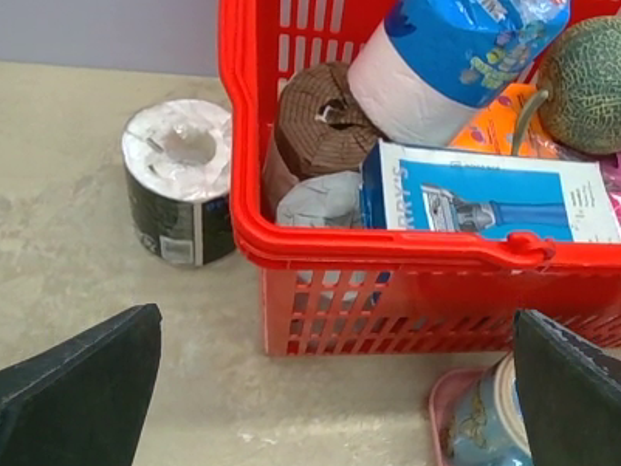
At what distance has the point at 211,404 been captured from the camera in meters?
0.472

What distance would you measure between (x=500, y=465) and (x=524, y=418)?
0.281 m

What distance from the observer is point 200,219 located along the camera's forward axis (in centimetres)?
46.4

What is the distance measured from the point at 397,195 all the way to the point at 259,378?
0.620ft

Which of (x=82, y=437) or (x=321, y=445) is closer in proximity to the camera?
(x=82, y=437)

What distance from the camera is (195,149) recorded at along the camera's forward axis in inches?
18.32

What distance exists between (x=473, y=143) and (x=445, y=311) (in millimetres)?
193

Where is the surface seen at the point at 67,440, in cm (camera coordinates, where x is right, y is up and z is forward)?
(-4.0, -3.4, 10.5)

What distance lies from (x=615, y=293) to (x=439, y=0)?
23.6 centimetres

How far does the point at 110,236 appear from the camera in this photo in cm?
53.5

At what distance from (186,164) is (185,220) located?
0.138ft

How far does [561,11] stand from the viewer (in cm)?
43.2

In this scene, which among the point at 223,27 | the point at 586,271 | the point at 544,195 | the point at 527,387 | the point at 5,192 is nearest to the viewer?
the point at 527,387

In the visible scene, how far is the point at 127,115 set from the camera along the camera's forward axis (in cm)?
60.7

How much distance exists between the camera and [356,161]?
470 mm

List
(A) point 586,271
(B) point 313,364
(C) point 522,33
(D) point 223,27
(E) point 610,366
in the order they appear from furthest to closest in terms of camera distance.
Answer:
(B) point 313,364
(C) point 522,33
(D) point 223,27
(A) point 586,271
(E) point 610,366

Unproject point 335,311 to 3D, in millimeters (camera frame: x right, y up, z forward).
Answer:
(17, -51, 392)

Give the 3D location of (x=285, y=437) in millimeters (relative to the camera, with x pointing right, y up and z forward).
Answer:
(-18, -156, 466)

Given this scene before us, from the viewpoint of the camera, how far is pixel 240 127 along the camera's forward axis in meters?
0.305

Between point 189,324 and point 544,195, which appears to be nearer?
point 544,195

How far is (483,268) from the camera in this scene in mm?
301

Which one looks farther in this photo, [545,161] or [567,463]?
[545,161]

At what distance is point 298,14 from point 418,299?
0.286 meters
